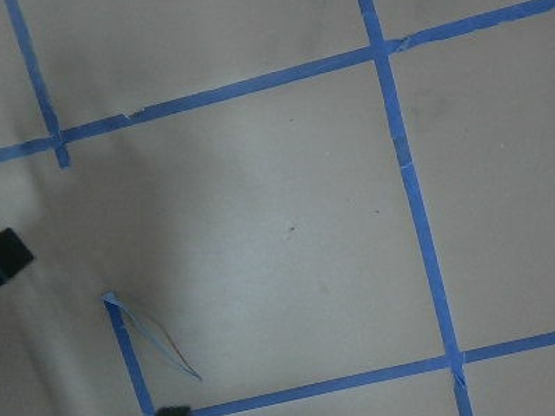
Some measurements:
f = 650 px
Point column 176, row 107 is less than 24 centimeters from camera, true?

No.

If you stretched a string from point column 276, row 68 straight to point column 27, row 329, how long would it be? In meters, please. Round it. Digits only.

0.29

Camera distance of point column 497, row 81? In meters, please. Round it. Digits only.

0.44

